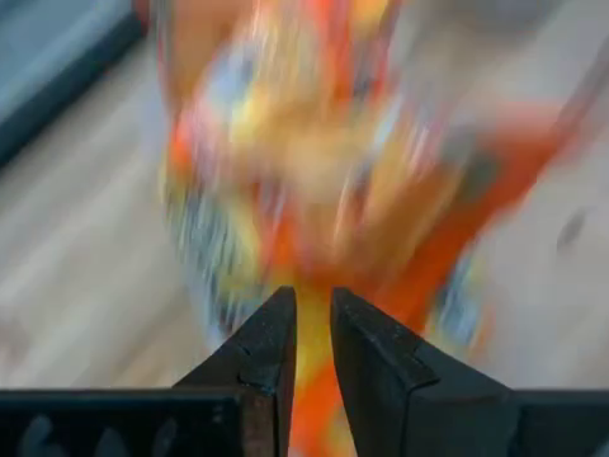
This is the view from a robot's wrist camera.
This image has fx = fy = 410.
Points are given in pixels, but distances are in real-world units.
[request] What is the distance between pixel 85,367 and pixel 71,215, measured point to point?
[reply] It's about 0.088 metres.
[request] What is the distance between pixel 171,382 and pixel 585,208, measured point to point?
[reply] It's about 0.252 metres.
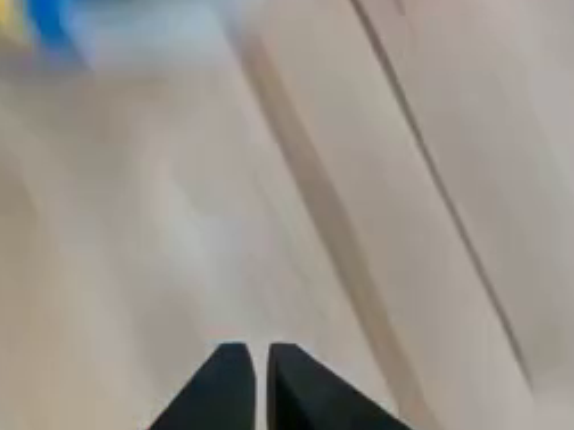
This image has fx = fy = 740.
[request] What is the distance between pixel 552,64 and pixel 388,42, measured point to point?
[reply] It's about 0.056 metres.
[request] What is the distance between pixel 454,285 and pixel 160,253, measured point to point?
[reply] It's about 0.104 metres.
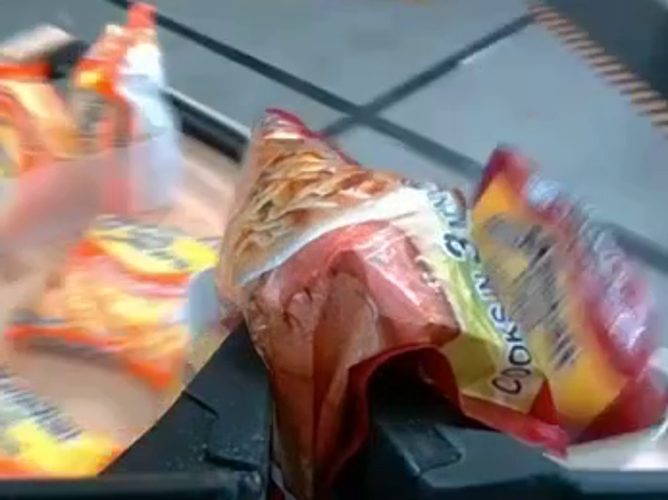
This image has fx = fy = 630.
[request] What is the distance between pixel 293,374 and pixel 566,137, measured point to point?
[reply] It's about 2.112 metres.
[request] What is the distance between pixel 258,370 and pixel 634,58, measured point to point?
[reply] It's about 2.622 metres.
